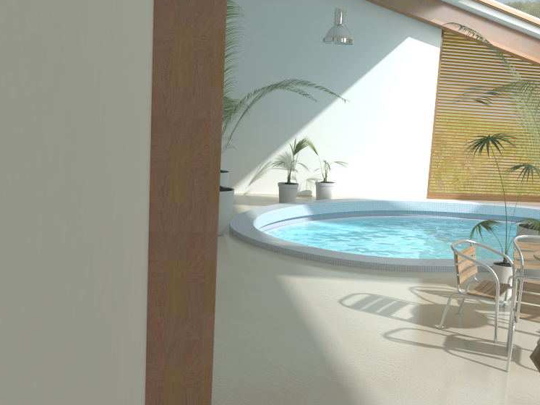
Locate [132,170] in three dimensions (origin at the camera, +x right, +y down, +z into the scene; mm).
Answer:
(-281, -66, 1335)

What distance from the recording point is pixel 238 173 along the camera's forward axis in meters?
13.3

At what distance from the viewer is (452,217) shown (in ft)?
43.8

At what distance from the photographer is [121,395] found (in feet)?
3.71

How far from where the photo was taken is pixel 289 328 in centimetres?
532

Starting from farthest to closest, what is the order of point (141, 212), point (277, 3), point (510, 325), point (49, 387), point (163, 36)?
point (277, 3) → point (510, 325) → point (163, 36) → point (141, 212) → point (49, 387)

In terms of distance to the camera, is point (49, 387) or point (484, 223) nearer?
point (49, 387)

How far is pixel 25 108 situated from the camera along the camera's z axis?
319mm

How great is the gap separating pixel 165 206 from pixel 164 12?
815mm

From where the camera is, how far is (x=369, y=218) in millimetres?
12679

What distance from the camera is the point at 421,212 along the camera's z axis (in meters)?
13.3

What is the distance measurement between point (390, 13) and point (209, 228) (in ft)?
37.7

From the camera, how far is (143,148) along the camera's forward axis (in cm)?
193

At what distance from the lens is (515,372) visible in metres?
4.57

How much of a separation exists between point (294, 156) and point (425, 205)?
2915 millimetres

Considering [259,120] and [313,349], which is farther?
[259,120]

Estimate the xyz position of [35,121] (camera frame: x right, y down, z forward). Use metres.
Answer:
(-0.12, -0.04, 0.34)

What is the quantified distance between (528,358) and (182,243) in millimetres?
3284

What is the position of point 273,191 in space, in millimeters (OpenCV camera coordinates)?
(79, -233, 13451)

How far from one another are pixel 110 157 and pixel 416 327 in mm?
5043

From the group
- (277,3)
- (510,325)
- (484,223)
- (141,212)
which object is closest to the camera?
(141,212)

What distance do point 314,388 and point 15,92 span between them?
13.5 feet

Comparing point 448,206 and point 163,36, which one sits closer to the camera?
point 163,36
